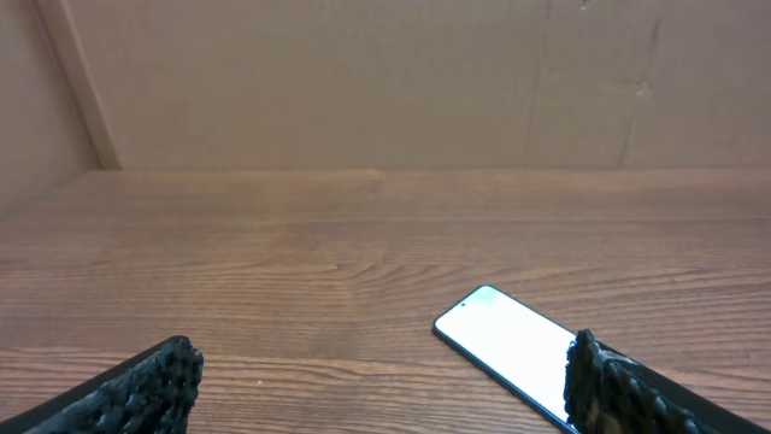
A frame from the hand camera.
The side offset from the fingertips to the phone at column 507, row 338 works out to 0.10 m right.
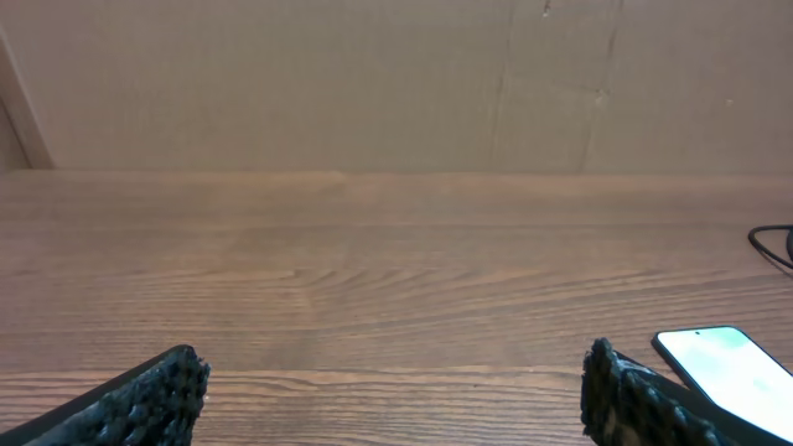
The side offset from the fingertips to the phone at column 722, row 364 works out to 0.24 m right.
